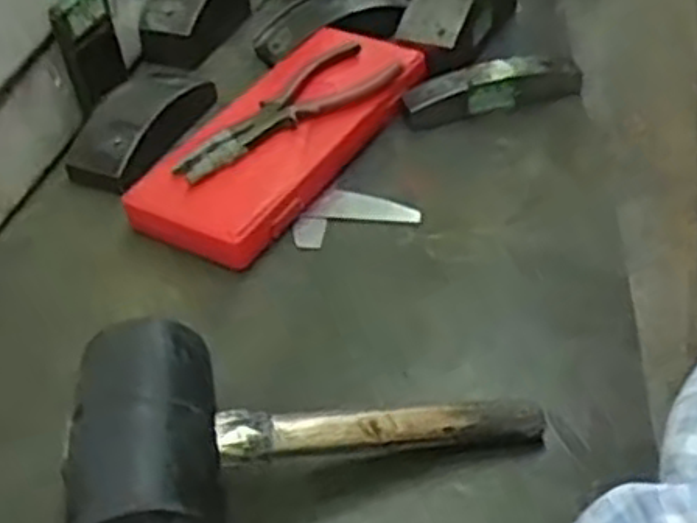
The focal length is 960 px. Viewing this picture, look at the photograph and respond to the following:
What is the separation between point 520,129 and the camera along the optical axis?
713mm

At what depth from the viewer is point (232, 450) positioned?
46.6 cm

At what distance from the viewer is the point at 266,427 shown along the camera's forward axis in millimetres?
475

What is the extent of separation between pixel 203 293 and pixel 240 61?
0.292 metres

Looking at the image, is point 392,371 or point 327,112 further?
point 327,112

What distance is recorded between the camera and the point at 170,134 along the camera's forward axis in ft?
2.303

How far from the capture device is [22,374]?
1.813 feet

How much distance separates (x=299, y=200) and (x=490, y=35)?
0.895 ft

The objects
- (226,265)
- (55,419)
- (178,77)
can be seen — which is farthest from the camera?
(178,77)

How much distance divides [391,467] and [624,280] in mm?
198

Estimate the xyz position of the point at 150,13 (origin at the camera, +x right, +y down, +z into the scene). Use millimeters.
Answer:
(-164, -206, 791)

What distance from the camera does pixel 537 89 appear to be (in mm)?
736

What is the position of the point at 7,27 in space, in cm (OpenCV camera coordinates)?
(-22.5, -15.4, 62.9)

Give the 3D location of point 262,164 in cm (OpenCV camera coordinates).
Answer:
(-5.9, -6.6, 65.1)

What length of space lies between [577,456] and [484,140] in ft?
0.934

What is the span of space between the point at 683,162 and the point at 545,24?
214mm

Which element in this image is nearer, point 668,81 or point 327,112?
point 327,112

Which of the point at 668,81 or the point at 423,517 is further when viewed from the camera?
the point at 668,81

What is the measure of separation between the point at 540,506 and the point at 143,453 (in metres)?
0.196

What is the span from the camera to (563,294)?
1.922 feet

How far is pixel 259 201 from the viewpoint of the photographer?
2.085 feet

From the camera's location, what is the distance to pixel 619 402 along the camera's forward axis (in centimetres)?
51.7

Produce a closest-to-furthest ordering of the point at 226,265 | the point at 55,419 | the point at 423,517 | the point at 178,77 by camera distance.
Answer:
the point at 423,517 → the point at 55,419 → the point at 226,265 → the point at 178,77
